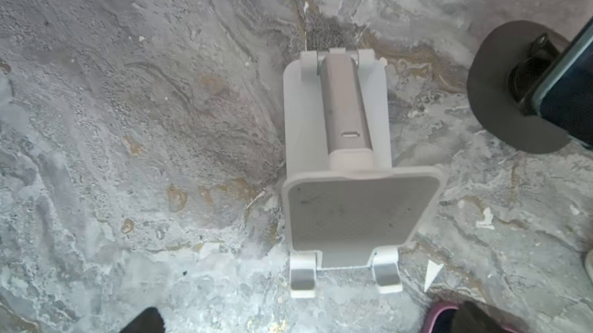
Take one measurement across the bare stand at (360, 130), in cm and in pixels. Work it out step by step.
Real size ≈ 12.2 cm
Opposite edges: (355, 50), (369, 267)
Size in the image = √((369 - 355)² + (267 - 50)²) = 217 px
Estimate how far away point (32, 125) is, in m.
0.190
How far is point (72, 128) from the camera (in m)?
0.190
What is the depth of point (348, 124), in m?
0.147
